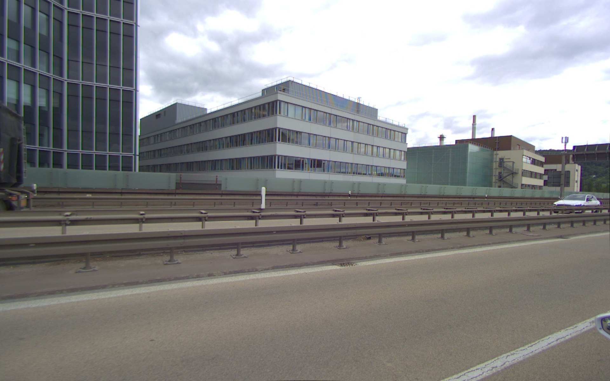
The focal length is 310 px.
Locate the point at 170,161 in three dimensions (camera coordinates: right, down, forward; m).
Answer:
(-31.45, -6.96, 71.98)

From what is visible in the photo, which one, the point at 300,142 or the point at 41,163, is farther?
the point at 300,142

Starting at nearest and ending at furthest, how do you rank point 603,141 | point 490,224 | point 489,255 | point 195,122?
1. point 489,255
2. point 490,224
3. point 603,141
4. point 195,122

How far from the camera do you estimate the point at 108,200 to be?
18.5 m

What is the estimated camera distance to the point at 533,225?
521 inches

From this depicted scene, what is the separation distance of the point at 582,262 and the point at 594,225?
10.0 m

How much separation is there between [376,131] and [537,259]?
54.9 metres

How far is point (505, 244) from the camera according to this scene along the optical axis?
9312mm

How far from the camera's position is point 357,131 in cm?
5595

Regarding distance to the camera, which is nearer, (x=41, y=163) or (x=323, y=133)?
(x=41, y=163)

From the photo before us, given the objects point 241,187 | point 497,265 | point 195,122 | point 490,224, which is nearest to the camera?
point 497,265

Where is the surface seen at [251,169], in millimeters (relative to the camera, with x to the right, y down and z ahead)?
(-8504, -3444, 47661)

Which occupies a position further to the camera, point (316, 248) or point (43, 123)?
point (43, 123)

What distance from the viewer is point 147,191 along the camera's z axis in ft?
64.2

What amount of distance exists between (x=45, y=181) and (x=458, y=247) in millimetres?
13409

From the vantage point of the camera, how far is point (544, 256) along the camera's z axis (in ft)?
24.8

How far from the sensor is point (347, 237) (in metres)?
8.97

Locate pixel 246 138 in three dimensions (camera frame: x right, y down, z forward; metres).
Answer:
(-9.42, -8.12, 48.66)

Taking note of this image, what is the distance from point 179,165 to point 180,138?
5585mm

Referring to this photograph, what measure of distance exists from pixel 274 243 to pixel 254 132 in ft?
136

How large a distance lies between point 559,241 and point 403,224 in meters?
5.67

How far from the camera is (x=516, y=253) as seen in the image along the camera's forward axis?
8.03 meters

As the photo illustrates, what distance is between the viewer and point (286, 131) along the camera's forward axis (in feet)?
147
